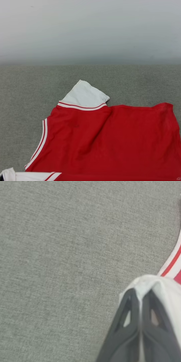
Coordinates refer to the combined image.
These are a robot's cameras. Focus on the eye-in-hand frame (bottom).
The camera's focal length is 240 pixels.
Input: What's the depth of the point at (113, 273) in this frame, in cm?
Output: 21.1 centimeters
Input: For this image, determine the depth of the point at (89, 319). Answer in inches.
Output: 7.5 inches
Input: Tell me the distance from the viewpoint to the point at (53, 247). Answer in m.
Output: 0.218 meters
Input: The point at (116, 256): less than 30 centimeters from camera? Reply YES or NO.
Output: YES
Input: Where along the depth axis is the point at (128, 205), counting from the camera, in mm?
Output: 256 millimeters
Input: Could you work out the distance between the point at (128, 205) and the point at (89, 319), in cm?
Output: 13.4 centimeters
